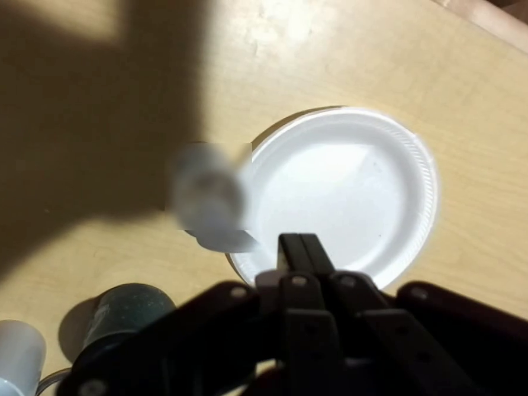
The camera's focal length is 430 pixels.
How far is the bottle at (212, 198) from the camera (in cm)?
32.7
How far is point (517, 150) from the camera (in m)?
0.451
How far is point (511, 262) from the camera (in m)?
0.505
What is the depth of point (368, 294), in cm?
12.1
